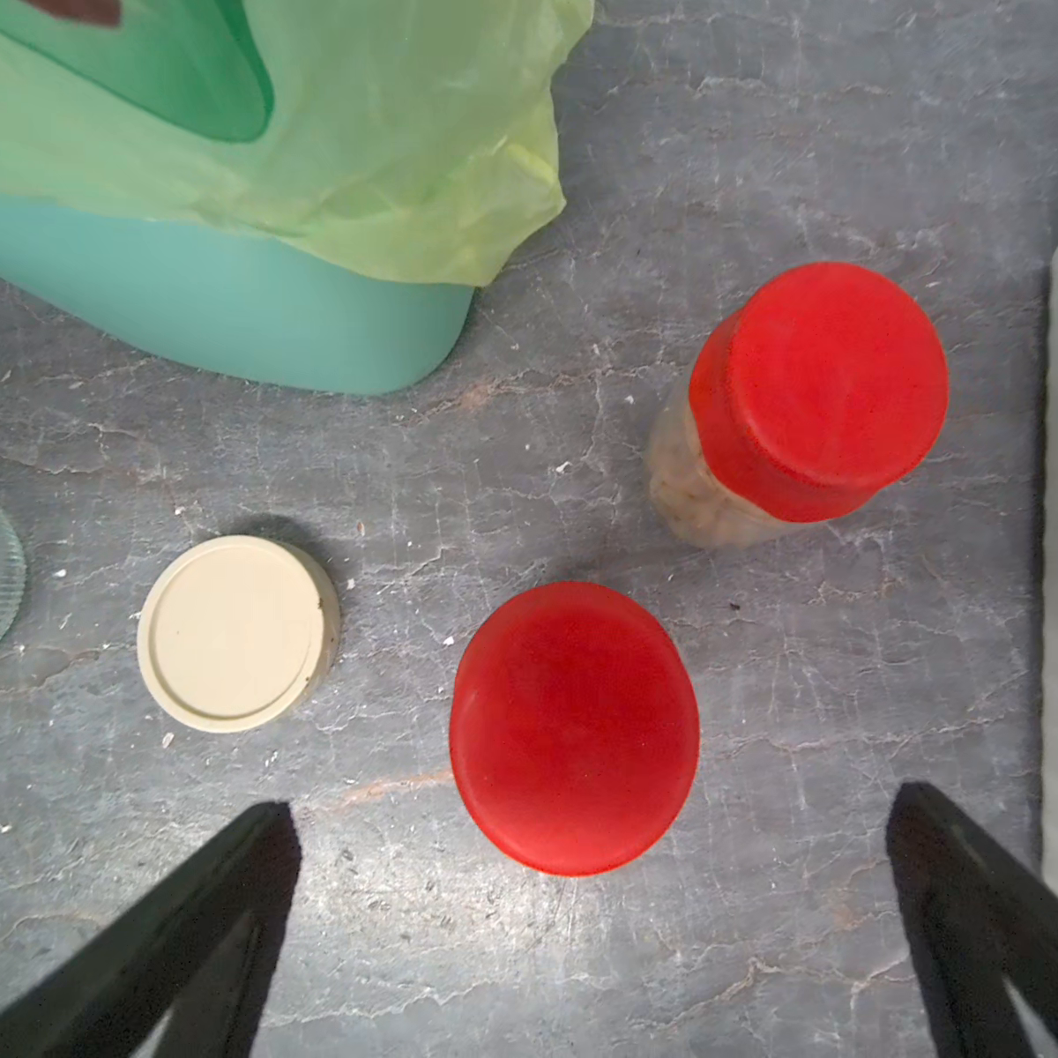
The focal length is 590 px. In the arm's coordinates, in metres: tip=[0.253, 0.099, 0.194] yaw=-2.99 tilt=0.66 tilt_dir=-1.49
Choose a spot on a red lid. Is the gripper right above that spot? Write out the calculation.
Red lid: at (571, 696)
Where the gripper would land: (570, 771)
Error right in the image ~ 0.000 m
Error up in the image ~ 0.017 m
Image right, in the arm's axes = (cos(yaw), sin(yaw)) = (cos(-2.99), sin(-2.99)) = (-0.989, -0.151)
Image up, in the arm's axes = (-sin(yaw), cos(yaw)) = (0.151, -0.989)
Move = error right * image right + error up * image up = 0.000 * (-0.989, -0.151) + 0.017 * (0.151, -0.989) = (0.003, -0.017) m
Target = tip + move = (0.253, 0.099) + (0.003, -0.017) = (0.256, 0.082) m
Length of the move = sqrt(0.003**2 + (-0.017)**2) = 0.017 m
Lined up (within 0.02 m)? 0.017 < 0.02, so yes
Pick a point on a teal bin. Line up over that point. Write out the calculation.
Teal bin: at (231, 302)
Where the gripper would land: (570, 771)
Error right in the image ~ -0.108 m
Error up in the image ~ 0.127 m
Image right, in the arm's axes = (cos(yaw), sin(yaw)) = (cos(-2.99), sin(-2.99)) = (-0.989, -0.151)
Image up, in the arm's axes = (-sin(yaw), cos(yaw)) = (0.151, -0.989)
Move = error right * image right + error up * image up = -0.108 * (-0.989, -0.151) + 0.127 * (0.151, -0.989) = (0.126, -0.109) m
Target = tip + move = (0.253, 0.099) + (0.126, -0.109) = (0.379, -0.010) m
Length of the move = sqrt(0.126**2 + (-0.109)**2) = 0.167 m
Lined up before the move (within 0.02 m)? 0.167 >= 0.02, so no
